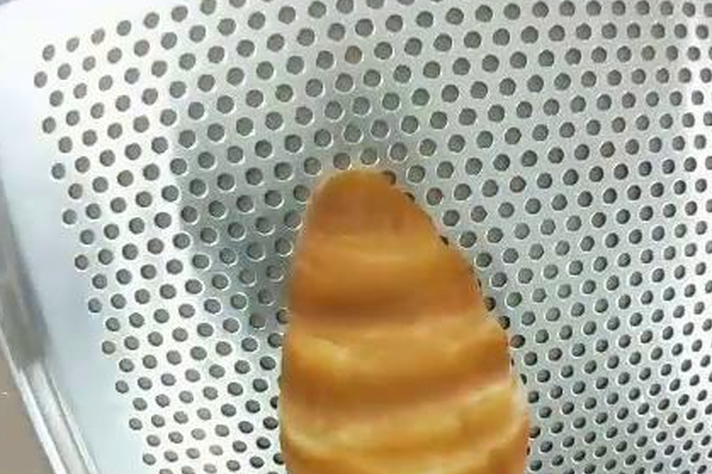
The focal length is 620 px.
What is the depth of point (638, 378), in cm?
19.7
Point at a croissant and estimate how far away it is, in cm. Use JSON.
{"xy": [400, 403], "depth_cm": 14.4}
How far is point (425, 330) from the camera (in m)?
0.144
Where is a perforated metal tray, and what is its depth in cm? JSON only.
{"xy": [612, 89], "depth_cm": 16.1}
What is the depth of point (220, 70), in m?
0.151
